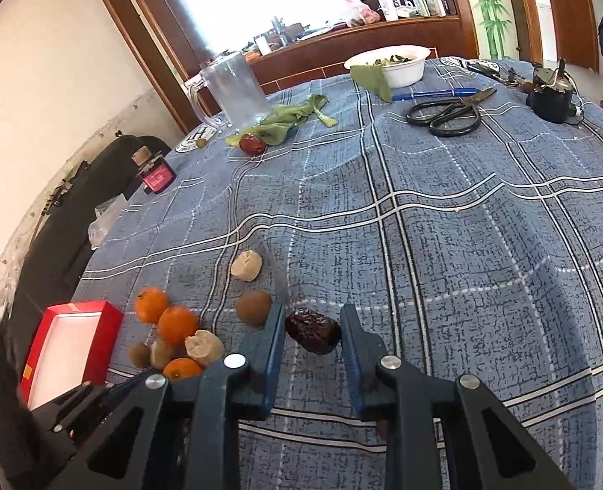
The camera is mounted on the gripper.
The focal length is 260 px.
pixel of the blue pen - <433, 93>
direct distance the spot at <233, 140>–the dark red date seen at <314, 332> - 39.4 centimetres.
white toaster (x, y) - No white toaster in this image.
